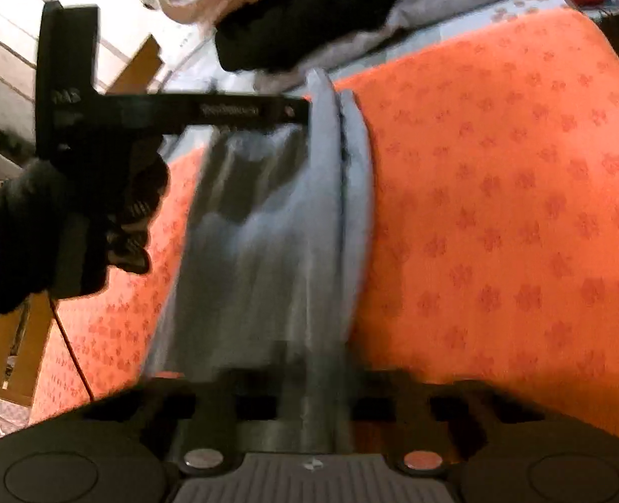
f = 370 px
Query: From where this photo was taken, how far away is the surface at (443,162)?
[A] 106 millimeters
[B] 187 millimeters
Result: [B] 187 millimeters
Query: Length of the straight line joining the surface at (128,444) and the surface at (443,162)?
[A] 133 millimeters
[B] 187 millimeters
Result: [B] 187 millimeters
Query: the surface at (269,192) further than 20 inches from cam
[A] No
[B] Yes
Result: [A] No
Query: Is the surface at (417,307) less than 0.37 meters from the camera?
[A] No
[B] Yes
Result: [B] Yes
